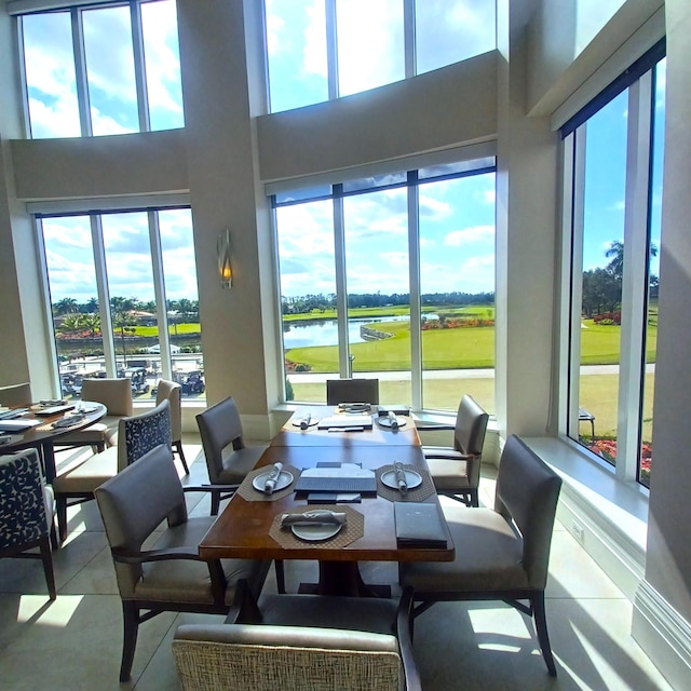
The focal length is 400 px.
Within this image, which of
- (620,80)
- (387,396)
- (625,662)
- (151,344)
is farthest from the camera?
(151,344)

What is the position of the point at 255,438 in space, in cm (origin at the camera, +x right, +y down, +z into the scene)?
(-106, 110, 466)

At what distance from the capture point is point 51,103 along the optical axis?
510 centimetres

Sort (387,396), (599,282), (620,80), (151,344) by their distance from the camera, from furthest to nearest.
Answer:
(151,344) > (387,396) > (599,282) > (620,80)

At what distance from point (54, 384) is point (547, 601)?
20.0ft

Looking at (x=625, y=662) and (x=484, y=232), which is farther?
(x=484, y=232)

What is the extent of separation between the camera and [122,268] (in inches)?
203

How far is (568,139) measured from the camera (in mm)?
3090

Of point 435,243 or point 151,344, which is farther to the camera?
point 151,344

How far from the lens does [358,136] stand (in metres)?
3.98

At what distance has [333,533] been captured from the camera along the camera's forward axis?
1435 millimetres

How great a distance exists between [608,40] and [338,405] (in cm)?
288

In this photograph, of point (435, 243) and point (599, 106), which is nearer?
point (599, 106)

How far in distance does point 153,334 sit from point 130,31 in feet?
12.2

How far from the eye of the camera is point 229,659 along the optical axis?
841mm

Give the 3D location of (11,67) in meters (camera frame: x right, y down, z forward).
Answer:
(-4.23, -3.52, 5.00)

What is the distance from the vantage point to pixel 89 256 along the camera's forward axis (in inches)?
204

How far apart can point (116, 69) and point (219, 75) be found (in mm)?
1721

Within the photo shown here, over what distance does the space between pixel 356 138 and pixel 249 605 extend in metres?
3.99

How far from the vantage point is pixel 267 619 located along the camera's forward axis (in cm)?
140

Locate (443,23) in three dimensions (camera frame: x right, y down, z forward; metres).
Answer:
(0.91, -3.00, 3.67)

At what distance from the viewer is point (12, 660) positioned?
1836 mm

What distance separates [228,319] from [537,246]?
129 inches
